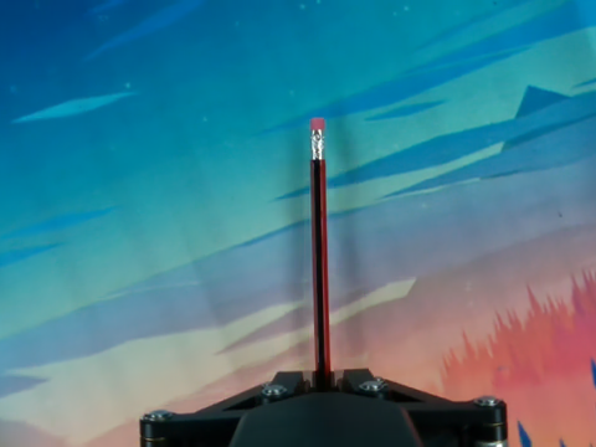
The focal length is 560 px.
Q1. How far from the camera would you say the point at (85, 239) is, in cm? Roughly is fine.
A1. 30 cm

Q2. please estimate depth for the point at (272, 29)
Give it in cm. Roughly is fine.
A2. 28 cm

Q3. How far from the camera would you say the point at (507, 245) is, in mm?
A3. 274 mm

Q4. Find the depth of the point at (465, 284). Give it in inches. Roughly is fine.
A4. 11 in

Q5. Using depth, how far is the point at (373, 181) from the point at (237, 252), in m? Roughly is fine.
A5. 0.08 m

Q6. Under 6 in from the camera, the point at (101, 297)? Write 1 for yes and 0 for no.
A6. 0

